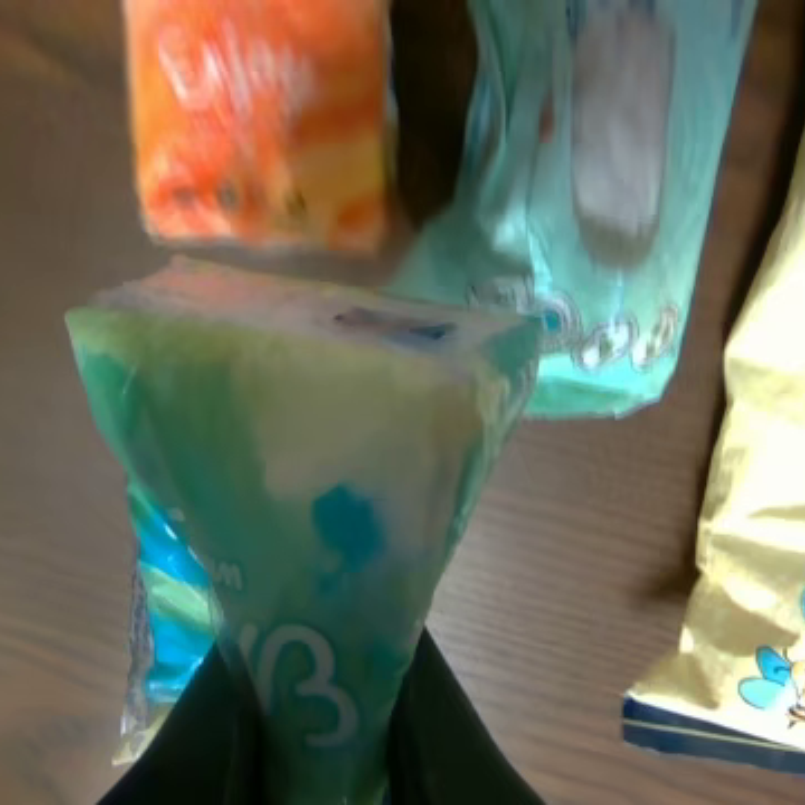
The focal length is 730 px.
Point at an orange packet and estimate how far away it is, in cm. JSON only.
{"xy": [253, 70], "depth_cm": 13.4}
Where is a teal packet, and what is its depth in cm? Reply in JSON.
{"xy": [305, 403], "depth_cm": 7.4}
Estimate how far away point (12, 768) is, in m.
0.249
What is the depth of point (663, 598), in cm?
19.7
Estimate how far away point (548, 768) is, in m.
0.223
